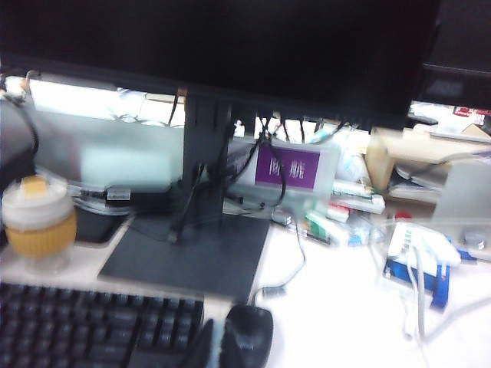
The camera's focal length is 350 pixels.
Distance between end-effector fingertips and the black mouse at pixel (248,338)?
about 342 mm

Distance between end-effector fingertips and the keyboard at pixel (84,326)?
about 372 mm

